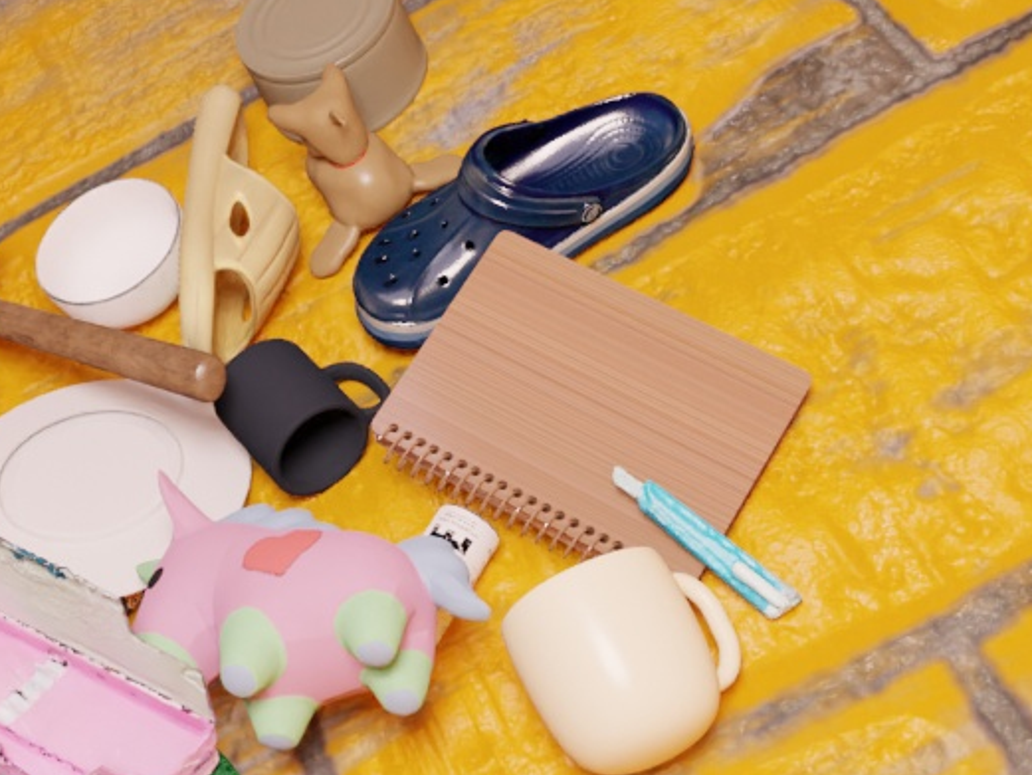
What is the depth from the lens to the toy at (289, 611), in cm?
102.4
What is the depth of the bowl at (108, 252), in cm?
130.0
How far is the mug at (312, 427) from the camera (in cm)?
116.6
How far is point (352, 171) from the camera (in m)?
1.202
